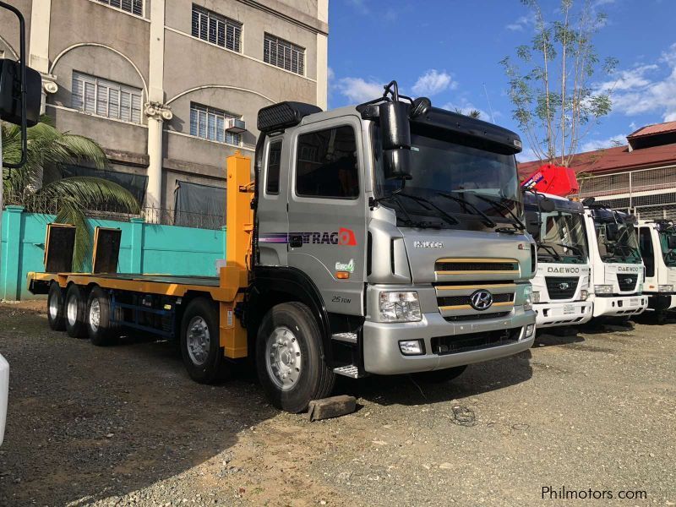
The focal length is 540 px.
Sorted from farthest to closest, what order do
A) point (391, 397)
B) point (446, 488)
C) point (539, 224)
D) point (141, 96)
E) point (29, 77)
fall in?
point (141, 96), point (539, 224), point (391, 397), point (446, 488), point (29, 77)

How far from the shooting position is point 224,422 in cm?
465

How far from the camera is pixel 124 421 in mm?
4602

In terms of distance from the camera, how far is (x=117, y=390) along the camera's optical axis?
5.59m

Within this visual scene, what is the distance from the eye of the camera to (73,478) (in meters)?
3.45

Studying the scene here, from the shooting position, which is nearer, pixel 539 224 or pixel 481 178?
pixel 481 178

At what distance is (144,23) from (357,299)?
16488 millimetres

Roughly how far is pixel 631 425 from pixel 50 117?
15.4m

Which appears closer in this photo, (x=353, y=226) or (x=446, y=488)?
(x=446, y=488)

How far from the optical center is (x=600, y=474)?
366 centimetres

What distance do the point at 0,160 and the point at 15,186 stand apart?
12043mm

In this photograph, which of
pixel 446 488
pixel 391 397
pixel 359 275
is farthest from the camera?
pixel 391 397

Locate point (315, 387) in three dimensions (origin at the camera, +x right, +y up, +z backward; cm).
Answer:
(-19, -114, -456)

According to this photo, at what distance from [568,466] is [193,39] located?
18.3 metres

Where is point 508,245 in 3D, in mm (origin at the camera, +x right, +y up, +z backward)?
(1557, 73, -4898)

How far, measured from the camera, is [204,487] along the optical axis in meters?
3.39

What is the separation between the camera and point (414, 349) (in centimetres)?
420

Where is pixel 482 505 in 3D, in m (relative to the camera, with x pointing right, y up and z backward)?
(0.86, -1.50, -3.19)

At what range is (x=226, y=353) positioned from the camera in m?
5.36

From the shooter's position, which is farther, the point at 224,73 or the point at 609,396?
the point at 224,73

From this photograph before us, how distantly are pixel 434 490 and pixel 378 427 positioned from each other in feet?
3.83

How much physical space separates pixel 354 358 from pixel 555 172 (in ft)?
26.9

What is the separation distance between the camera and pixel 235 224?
561cm
